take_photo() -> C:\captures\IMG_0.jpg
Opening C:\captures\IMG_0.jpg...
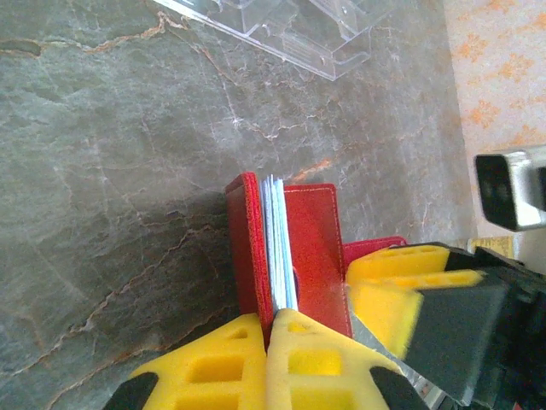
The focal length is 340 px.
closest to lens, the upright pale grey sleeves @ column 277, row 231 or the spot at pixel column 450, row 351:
The upright pale grey sleeves @ column 277, row 231
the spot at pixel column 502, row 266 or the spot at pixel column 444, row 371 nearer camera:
The spot at pixel column 444, row 371
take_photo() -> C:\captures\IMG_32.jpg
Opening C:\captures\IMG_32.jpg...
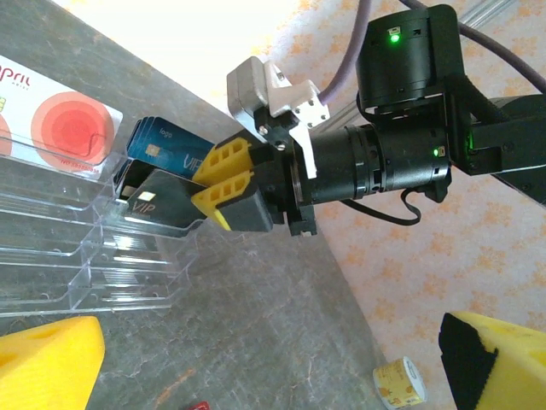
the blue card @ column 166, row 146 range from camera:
27.8 cm
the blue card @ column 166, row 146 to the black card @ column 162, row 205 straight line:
4.9 cm
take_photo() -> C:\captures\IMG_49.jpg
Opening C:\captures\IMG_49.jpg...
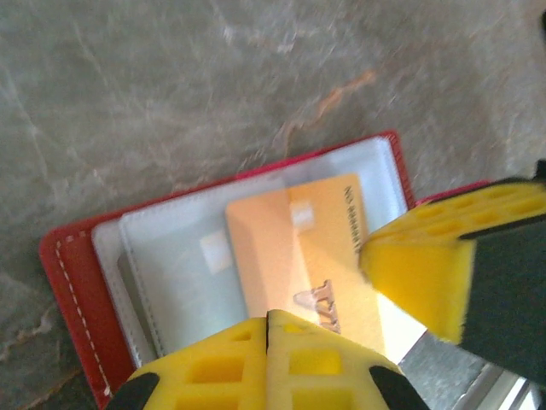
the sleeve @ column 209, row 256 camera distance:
9.6 cm
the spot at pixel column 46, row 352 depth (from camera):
7.9 cm
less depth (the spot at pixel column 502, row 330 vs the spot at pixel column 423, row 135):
The spot at pixel column 502, row 330
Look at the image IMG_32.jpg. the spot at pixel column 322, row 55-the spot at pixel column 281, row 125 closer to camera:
The spot at pixel column 281, row 125
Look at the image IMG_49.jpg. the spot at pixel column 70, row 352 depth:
8.2 cm
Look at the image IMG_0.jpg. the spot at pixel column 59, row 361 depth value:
9.7 cm
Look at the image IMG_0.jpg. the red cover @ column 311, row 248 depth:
19.1 cm
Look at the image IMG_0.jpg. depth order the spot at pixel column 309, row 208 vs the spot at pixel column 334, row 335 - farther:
The spot at pixel column 309, row 208
